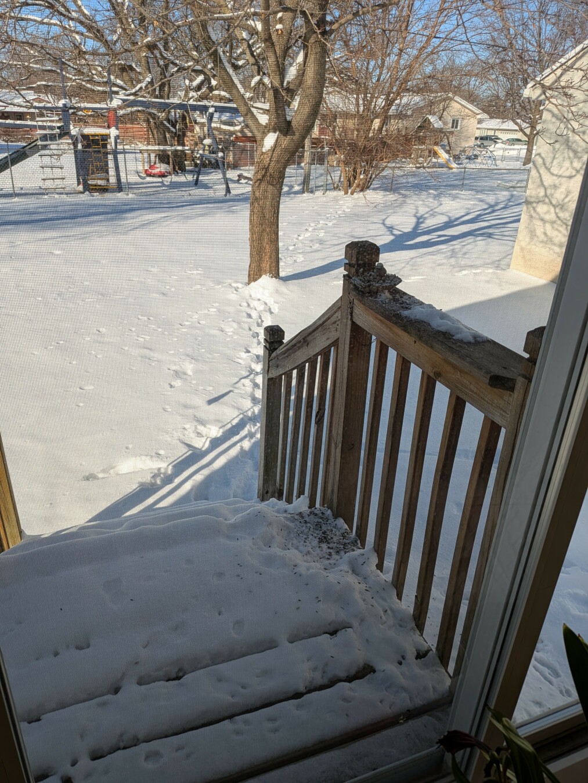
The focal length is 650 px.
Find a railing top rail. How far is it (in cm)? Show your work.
Position in the image: (444, 339)
Endpoints: (351, 281), (518, 377)
Span in pixels = √((518 - 351)² + (377 - 281)²) = 193 px
True span ≈ 58.0 cm
Depth = focal length · true span / span in pixels = 650 · 58.0 / 193 = 195.3 cm
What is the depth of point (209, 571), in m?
2.552
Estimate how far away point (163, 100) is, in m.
2.158
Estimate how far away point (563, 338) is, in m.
1.397
